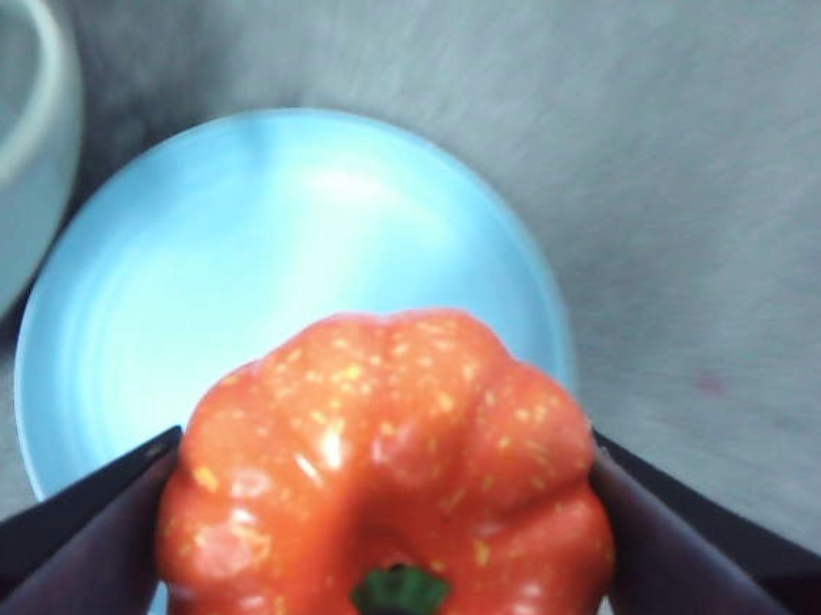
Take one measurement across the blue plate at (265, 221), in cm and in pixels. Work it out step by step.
Real size ≈ 19.3 cm
Edges: (20, 331), (522, 228)
Apparent size = √((522 − 20)² + (331 − 228)²) = 512 px
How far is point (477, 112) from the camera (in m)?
0.29
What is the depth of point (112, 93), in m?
0.28
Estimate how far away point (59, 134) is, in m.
0.15
